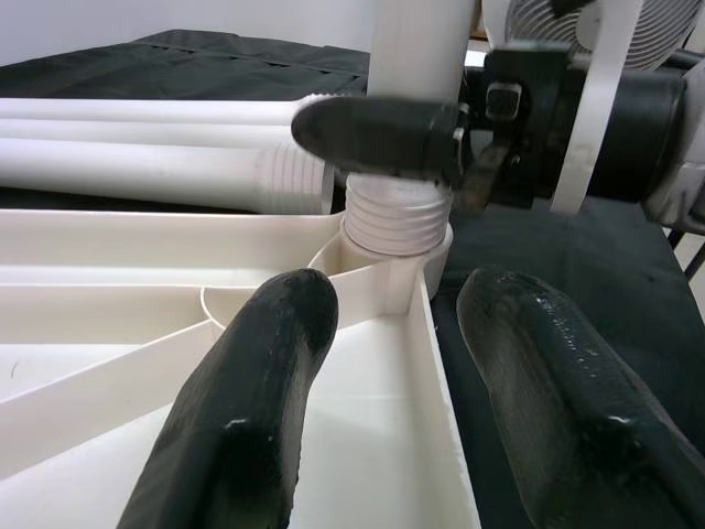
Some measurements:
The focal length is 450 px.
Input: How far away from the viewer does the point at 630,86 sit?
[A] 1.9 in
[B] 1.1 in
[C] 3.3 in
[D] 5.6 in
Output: D
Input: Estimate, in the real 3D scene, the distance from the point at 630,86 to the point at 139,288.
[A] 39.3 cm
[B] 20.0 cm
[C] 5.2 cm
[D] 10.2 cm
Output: B
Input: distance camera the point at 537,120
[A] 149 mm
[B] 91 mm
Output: A
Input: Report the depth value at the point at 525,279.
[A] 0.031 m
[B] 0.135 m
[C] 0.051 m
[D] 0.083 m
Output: D
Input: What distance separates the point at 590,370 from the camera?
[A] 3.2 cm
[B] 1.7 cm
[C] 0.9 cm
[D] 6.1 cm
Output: D
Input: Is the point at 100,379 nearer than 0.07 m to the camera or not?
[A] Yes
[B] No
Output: B
